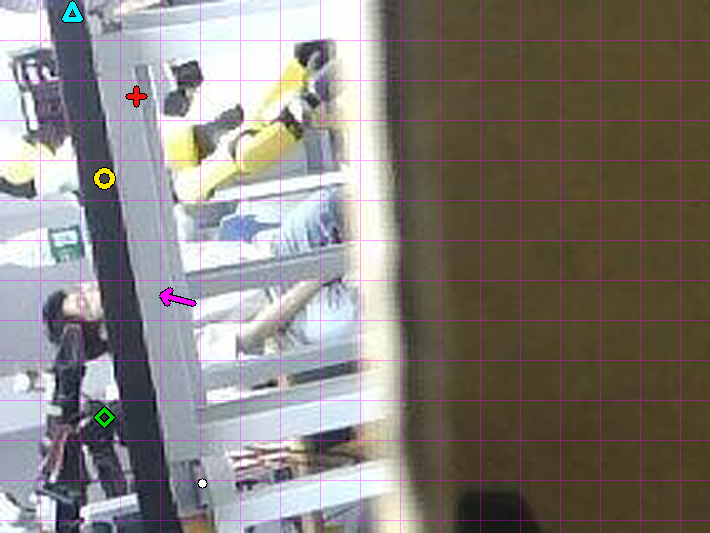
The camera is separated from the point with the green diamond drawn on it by two hundred thirty-seven centimetres.
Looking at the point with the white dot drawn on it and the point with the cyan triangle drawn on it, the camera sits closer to the point with the cyan triangle drawn on it.
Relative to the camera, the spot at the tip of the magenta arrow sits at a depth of one hundred ninety centimetres.
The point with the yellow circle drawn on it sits one hundred eighty-one centimetres from the camera.
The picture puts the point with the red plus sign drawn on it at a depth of one hundred eighty-one centimetres.
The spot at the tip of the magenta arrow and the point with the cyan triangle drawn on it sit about forty-two centimetres from each other.
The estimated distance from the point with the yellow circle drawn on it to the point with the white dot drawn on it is fifty-three centimetres.
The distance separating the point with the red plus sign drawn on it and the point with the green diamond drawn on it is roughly seventy-six centimetres.
